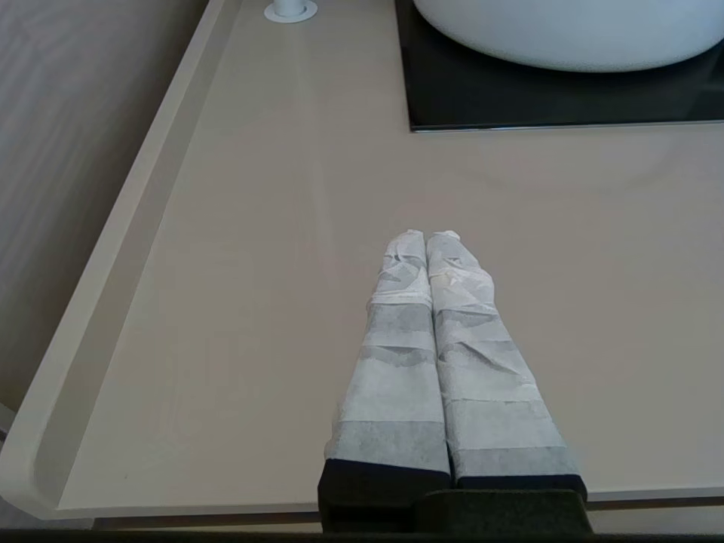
Please give distance of the raised lip located at (105,294) from the surface at (155,134).
0.136 m
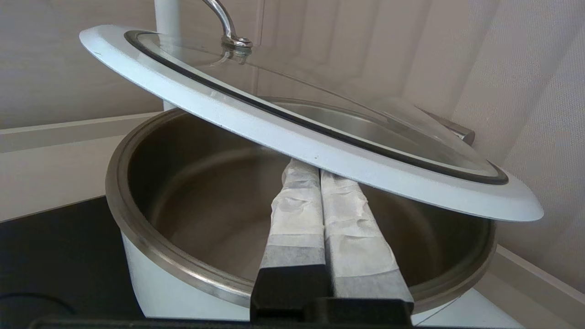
Please give distance of the surface at (371,71) from the surface at (125,287).
0.427 m
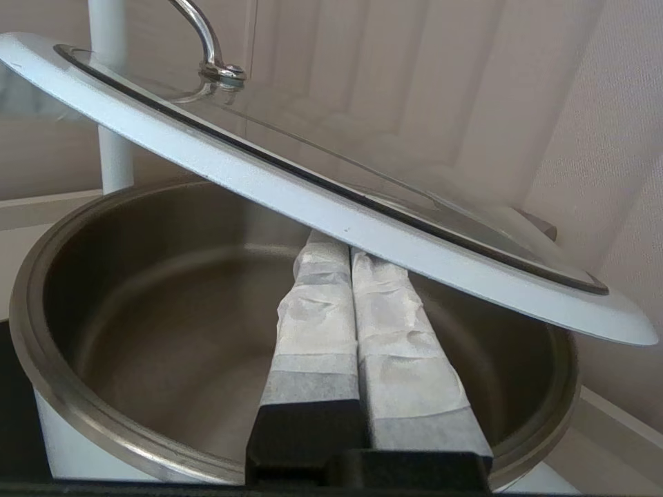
Please give distance of the surface at (122,194) from the pot located at (143,310).
0.094 m
